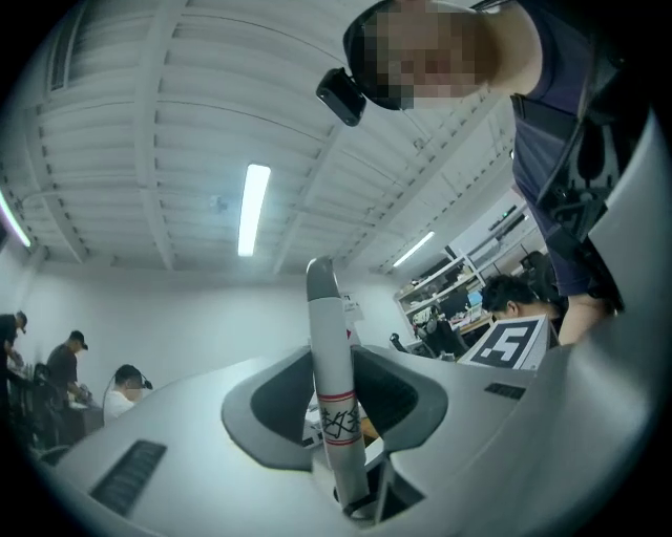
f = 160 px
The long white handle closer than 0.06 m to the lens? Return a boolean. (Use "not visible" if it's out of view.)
false

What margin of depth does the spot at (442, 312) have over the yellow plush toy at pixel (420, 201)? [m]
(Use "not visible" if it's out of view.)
not visible

